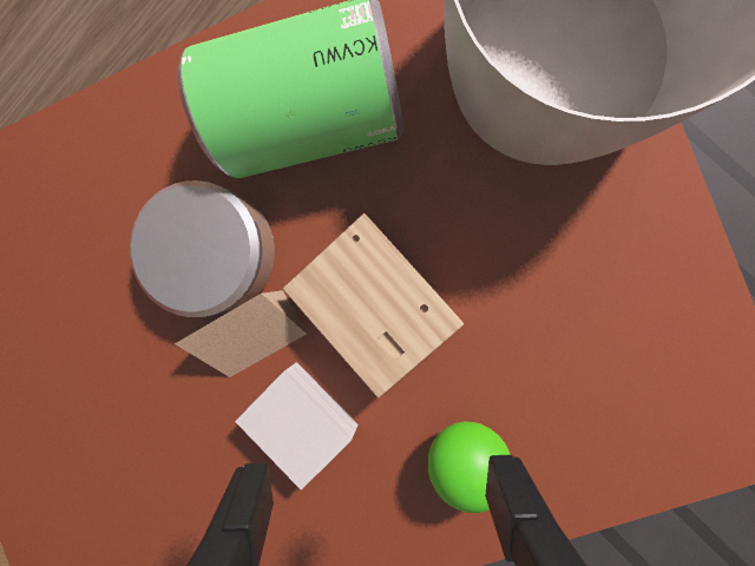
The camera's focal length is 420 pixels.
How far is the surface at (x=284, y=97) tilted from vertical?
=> 64°
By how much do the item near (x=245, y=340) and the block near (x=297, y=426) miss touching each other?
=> 1.3 centimetres
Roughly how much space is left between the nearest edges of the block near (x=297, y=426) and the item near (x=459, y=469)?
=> 4.8 centimetres
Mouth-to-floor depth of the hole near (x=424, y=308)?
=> 0.4 centimetres
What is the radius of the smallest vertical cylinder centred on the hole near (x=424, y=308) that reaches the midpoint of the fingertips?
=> 4.3 centimetres
